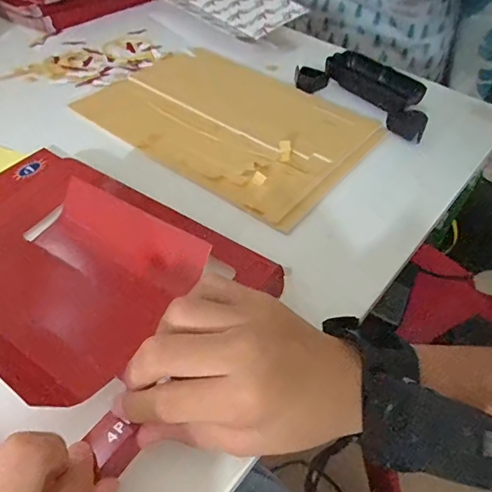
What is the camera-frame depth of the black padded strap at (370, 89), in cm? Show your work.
Edges: (296, 66), (426, 128)
Actual size parallel to the image plane ≈ 15.6 cm
Apparent size = √((426 − 296)² + (128 − 66)²) = 144 px
Focal length ≈ 440 px
Distance from the camera = focal length × actual size / apparent size = 440 × 15.6 / 144 = 47.7 cm
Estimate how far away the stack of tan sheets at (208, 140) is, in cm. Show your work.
Edges: (70, 106), (384, 132)
Actual size parallel to the image plane ≈ 31.2 cm
Apparent size = √((384 − 70)² + (132 − 106)²) = 315 px
Distance from the camera = focal length × actual size / apparent size = 440 × 31.2 / 315 = 43.6 cm
